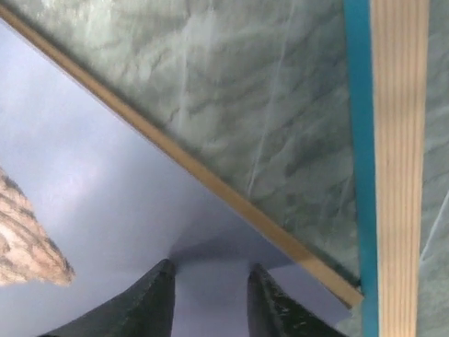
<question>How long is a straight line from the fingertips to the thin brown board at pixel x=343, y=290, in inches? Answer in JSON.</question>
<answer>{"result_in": 2.3}</answer>
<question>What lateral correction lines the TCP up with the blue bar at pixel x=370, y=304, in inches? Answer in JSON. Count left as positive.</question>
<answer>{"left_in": -2.6}</answer>
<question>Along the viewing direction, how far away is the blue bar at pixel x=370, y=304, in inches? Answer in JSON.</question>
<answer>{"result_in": 6.4}</answer>
